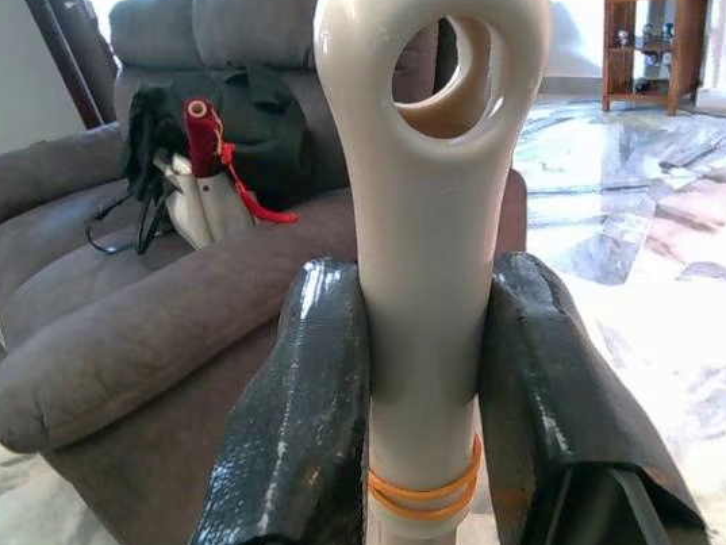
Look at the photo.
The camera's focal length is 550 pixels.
Input: How far is point (487, 271) to point (627, 253) (inches)?
Output: Approximately 59.8 inches.
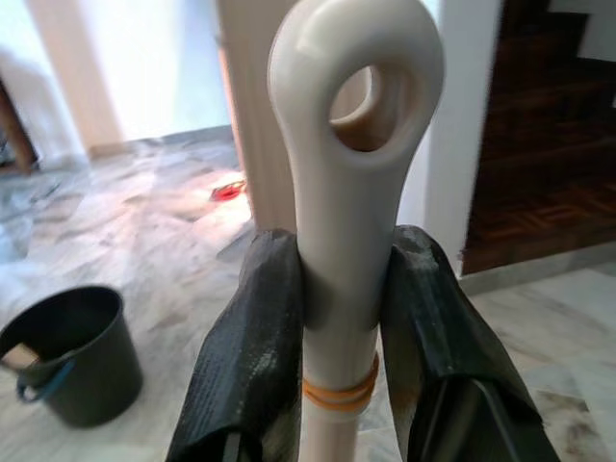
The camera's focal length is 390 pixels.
Input: How far is point (120, 343) to point (408, 289) (inches)?
Output: Approximately 38.7 inches.
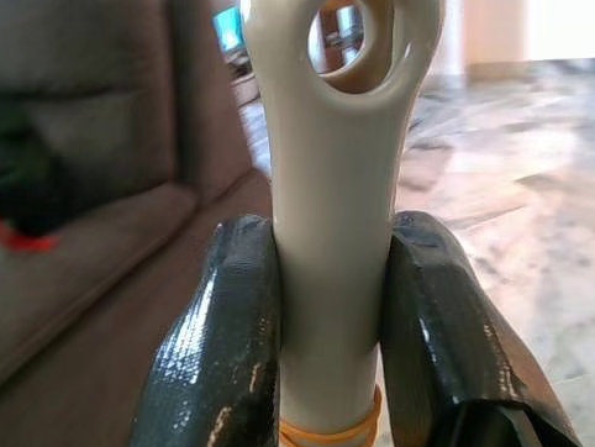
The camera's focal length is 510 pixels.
Input: How far is point (352, 296) to point (12, 268) (inches)?
Output: Approximately 31.4 inches.
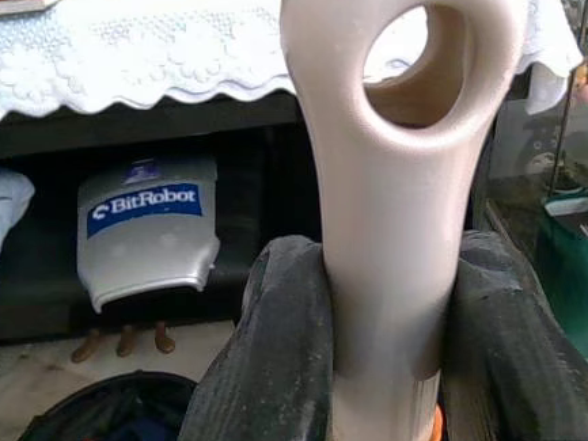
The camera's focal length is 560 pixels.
Input: How far is point (446, 296) to point (53, 362) (inches)?
Output: Approximately 49.2 inches.
